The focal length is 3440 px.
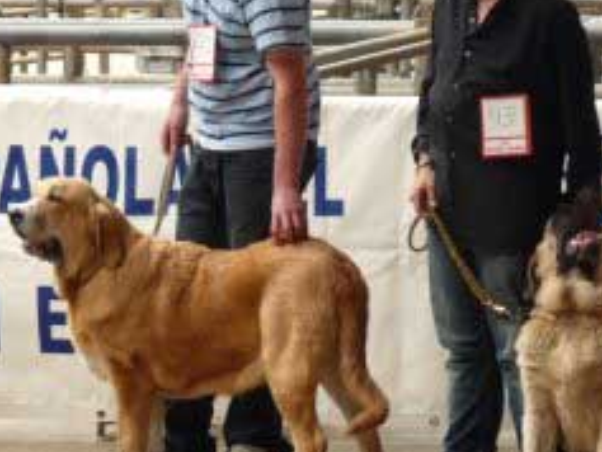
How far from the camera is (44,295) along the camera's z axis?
449 inches

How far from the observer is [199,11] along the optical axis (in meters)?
10.1

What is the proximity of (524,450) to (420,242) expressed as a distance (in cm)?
178

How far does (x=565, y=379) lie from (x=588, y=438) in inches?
7.3

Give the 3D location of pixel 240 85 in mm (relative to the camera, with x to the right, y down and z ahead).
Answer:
(-179, -414, 10092)

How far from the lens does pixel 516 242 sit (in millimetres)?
9508

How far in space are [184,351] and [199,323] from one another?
11cm

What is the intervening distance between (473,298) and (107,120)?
197cm

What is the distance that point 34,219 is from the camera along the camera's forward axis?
9.96 m

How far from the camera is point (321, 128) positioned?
11.1 metres

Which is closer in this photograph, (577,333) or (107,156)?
(577,333)

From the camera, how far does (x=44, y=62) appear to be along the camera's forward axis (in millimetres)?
16215

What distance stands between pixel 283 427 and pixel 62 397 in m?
1.12

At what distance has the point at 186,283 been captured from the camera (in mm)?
9985

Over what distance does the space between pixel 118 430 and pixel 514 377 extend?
4.87 ft

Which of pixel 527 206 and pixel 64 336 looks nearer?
pixel 527 206

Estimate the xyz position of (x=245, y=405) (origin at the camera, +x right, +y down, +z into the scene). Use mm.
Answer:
(-168, 537, 10315)

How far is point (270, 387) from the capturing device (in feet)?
32.6

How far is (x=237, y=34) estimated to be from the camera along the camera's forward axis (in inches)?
395

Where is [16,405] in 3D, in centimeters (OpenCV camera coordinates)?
(-95, 60, 1143)
